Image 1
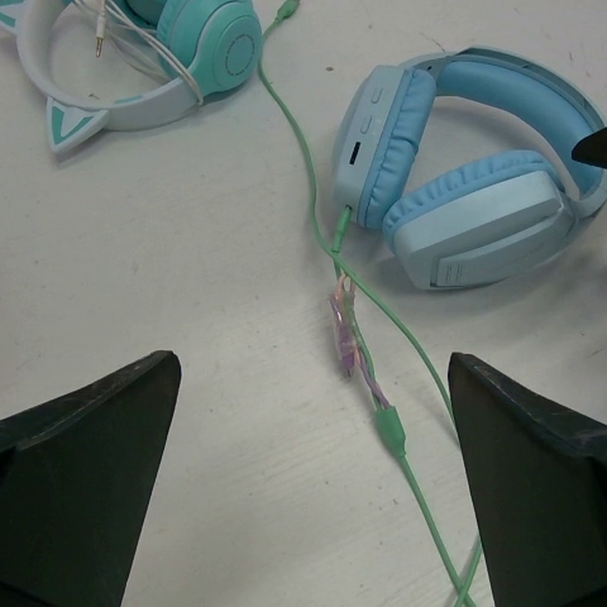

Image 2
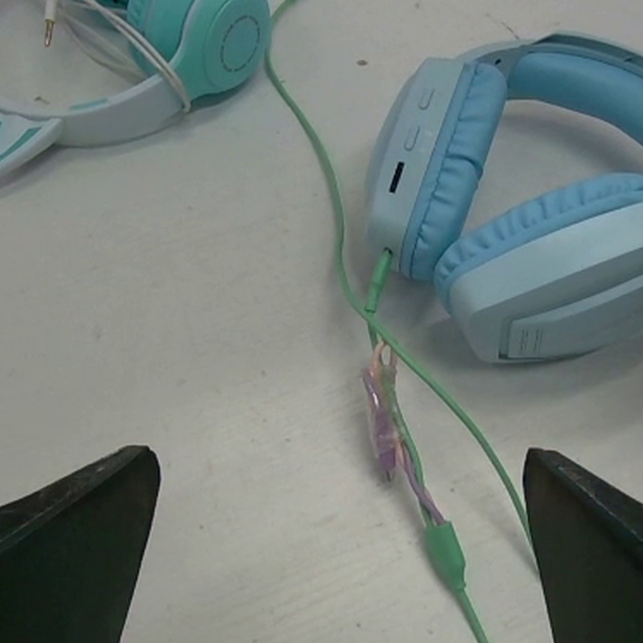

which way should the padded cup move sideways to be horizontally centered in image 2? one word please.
left
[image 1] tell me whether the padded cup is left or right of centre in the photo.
right
